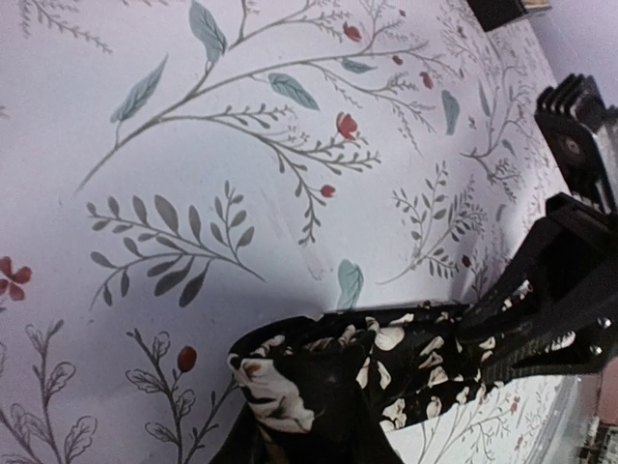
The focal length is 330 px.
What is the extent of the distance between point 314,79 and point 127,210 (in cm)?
8.6

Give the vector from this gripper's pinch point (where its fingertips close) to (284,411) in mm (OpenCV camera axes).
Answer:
(-5, -12, -29)

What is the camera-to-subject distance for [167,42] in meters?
0.092

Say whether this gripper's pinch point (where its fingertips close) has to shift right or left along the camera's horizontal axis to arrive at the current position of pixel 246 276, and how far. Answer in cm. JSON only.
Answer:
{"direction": "left", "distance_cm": 1.9}

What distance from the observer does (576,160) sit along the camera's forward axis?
108mm

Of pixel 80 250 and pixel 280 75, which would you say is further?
pixel 280 75

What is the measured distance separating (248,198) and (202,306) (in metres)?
0.037

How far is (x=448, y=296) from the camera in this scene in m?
0.156

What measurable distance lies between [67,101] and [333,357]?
0.101 meters

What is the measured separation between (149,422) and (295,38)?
0.148 m

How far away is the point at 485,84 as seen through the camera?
216mm

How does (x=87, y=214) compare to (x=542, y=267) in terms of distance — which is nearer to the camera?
(x=87, y=214)

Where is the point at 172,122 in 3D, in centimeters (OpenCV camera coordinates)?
(-4.1, -3.2, 9.2)

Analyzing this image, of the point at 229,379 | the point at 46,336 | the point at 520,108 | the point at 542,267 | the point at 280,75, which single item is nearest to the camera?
the point at 46,336

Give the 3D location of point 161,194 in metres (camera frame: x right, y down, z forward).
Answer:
(-0.042, -0.009, 0.089)

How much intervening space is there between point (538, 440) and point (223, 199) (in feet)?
1.338

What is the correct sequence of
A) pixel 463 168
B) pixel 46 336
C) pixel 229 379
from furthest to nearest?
pixel 463 168 → pixel 229 379 → pixel 46 336

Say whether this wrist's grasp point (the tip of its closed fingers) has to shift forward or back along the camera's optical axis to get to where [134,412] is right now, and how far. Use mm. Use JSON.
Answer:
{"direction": "back", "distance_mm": 17}

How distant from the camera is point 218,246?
97mm

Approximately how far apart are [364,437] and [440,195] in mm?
127

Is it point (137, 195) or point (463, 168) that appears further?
point (463, 168)

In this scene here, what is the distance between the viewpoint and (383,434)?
6.3 centimetres

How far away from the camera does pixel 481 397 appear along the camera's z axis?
0.174 m

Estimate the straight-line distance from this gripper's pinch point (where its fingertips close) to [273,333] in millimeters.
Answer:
22

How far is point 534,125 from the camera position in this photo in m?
0.280

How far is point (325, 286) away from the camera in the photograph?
0.116 m

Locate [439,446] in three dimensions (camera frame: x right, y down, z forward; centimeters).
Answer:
(7.6, 12.4, 14.8)
